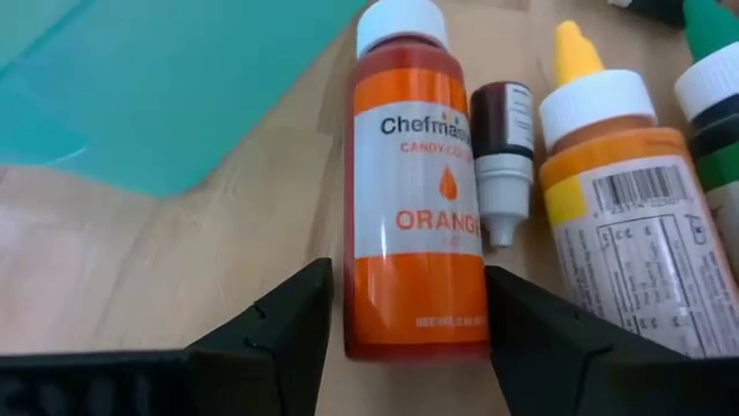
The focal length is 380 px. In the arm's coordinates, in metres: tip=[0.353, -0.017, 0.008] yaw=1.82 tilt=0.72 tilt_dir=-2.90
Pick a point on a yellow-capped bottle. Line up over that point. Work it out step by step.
Yellow-capped bottle: pixel (628, 220)
Where the gripper would land: (407, 277)
Gap right in the picture ≈ 0.050 m
Gap up in the picture ≈ 0.008 m
Picture right, in the arm's axes = (cos(yaw), sin(yaw)) = (cos(1.82), sin(1.82)) = (-0.247, 0.969)
Picture up, in the arm's axes = (-sin(yaw), cos(yaw)) = (-0.969, -0.247)
Move = gap right × picture right + gap up × picture up = 0.050 × (-0.247, 0.969) + 0.008 × (-0.969, -0.247) = (-0.020, 0.046) m
Target = tip + move = (0.353, -0.017) + (-0.020, 0.046) = (0.333, 0.029) m
Distance to move = √((-0.020)² + 0.046²) = 0.050 m
Lined up before moving (within 0.02 m)? 0.050 ≥ 0.02, so no
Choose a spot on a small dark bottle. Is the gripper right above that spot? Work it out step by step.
Small dark bottle: pixel (502, 150)
Where the gripper would land: (407, 277)
Gap right in the picture ≈ 0.027 m
Gap up in the picture ≈ 0.034 m
Picture right, in the arm's axes = (cos(yaw), sin(yaw)) = (cos(1.82), sin(1.82)) = (-0.247, 0.969)
Picture up, in the arm's axes = (-sin(yaw), cos(yaw)) = (-0.969, -0.247)
Move = gap right × picture right + gap up × picture up = 0.027 × (-0.247, 0.969) + 0.034 × (-0.969, -0.247) = (-0.040, 0.018) m
Target = tip + move = (0.353, -0.017) + (-0.040, 0.018) = (0.313, 0.001) m
Distance to move = √((-0.040)² + 0.018²) = 0.044 m
Lined up (within 0.02 m)? 0.044 ≥ 0.02, so no
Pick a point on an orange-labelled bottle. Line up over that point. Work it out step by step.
Orange-labelled bottle: pixel (413, 208)
Where the gripper would land: (407, 277)
Gap right in the picture ≈ 0.000 m
Gap up in the picture ≈ 0.010 m
Picture right, in the arm's axes = (cos(yaw), sin(yaw)) = (cos(1.82), sin(1.82)) = (-0.247, 0.969)
Picture up, in the arm's axes = (-sin(yaw), cos(yaw)) = (-0.969, -0.247)
Move = gap right × picture right + gap up × picture up = 0.000 × (-0.247, 0.969) + 0.010 × (-0.969, -0.247) = (-0.010, -0.002) m
Target = tip + move = (0.353, -0.017) + (-0.010, -0.002) = (0.343, -0.019) m
Distance to move = √((-0.010)² + (-0.002)²) = 0.010 m
Lined up before moving (within 0.02 m)? 0.010 < 0.02, so yes
